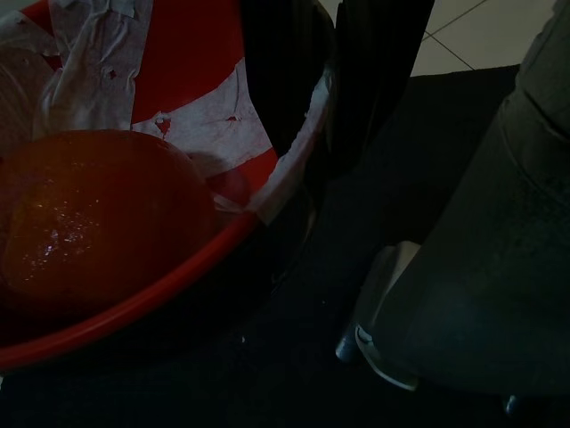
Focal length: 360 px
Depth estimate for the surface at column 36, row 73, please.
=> That's 149 mm.
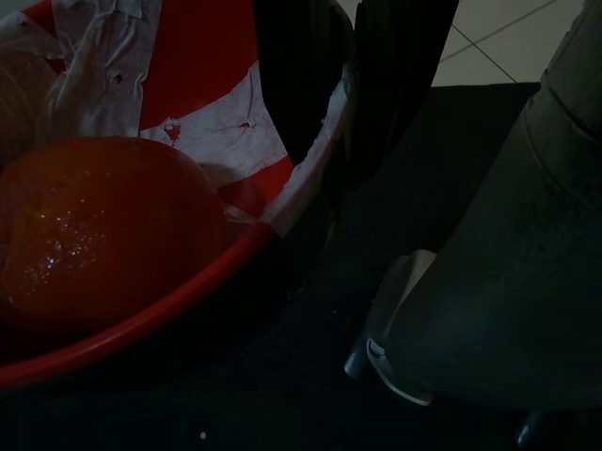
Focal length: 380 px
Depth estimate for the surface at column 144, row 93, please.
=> That's 154 mm.
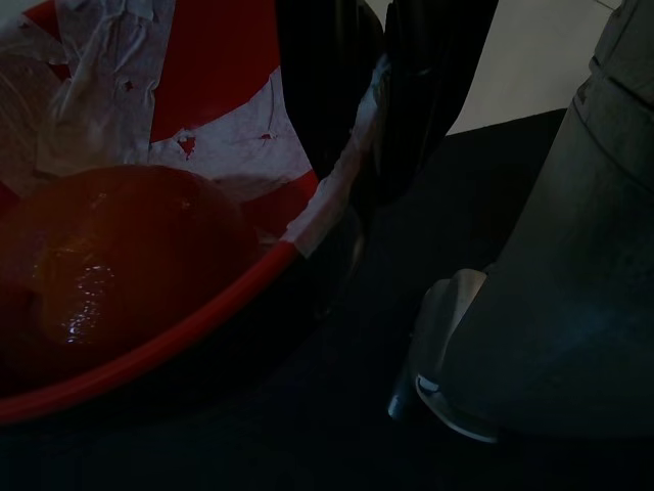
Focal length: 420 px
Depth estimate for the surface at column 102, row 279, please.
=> That's 97 mm.
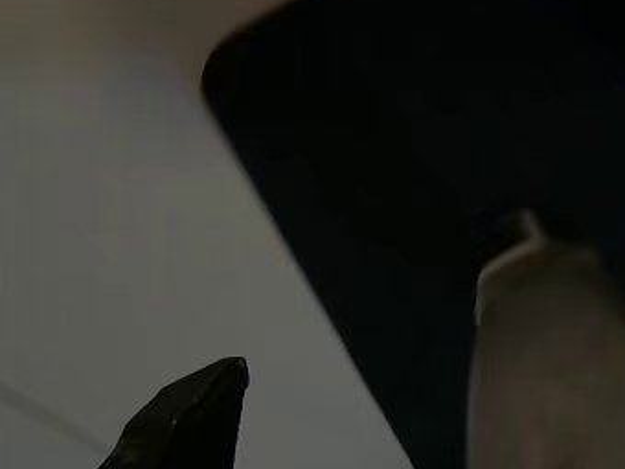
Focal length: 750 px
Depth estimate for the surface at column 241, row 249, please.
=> That's 664 mm.
